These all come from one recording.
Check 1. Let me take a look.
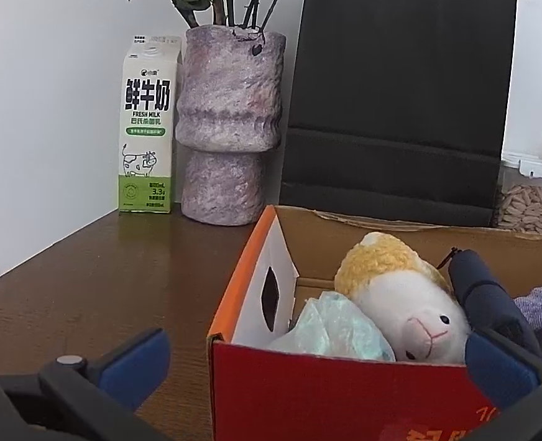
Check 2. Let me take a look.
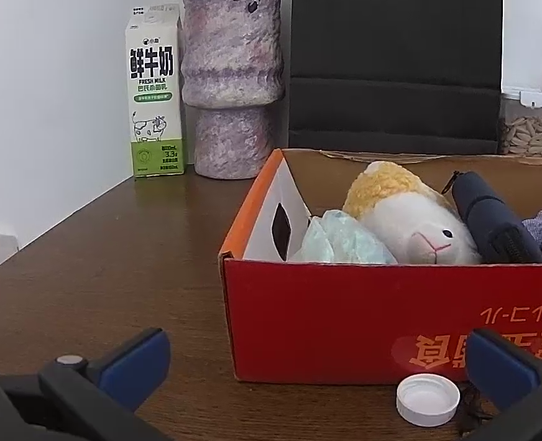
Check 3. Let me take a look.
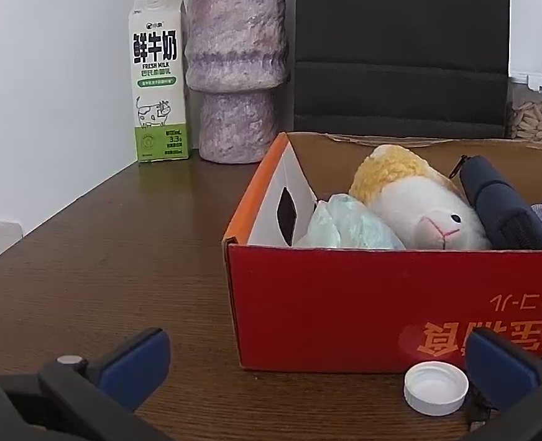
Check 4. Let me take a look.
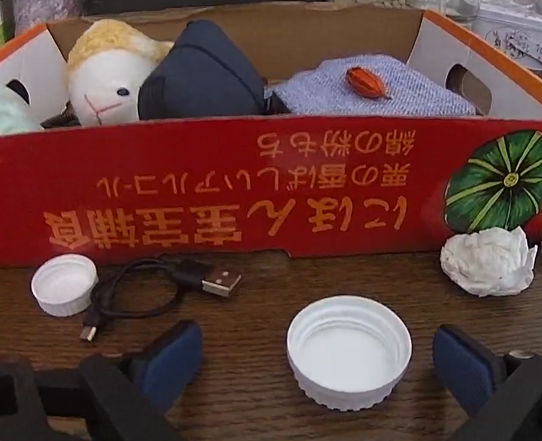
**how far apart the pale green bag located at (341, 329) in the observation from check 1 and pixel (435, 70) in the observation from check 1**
around 39.1 centimetres

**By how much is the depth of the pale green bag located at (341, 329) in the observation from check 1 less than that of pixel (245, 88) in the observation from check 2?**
34.0 centimetres

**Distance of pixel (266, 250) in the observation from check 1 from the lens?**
around 32.3 centimetres

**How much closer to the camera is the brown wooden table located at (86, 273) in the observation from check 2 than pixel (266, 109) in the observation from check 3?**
22.5 centimetres

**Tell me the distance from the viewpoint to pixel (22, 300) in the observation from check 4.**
around 18.5 centimetres

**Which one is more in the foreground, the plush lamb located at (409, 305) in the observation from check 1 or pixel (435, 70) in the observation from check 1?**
the plush lamb located at (409, 305) in the observation from check 1

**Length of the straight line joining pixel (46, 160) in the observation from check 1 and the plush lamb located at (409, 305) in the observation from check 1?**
around 67.8 centimetres

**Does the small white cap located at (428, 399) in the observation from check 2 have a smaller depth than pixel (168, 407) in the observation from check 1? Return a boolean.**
true

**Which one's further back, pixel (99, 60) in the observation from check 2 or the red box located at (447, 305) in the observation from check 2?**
pixel (99, 60) in the observation from check 2

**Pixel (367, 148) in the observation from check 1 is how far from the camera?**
around 52.2 centimetres

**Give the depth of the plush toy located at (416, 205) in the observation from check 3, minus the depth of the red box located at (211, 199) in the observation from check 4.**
7.7 centimetres

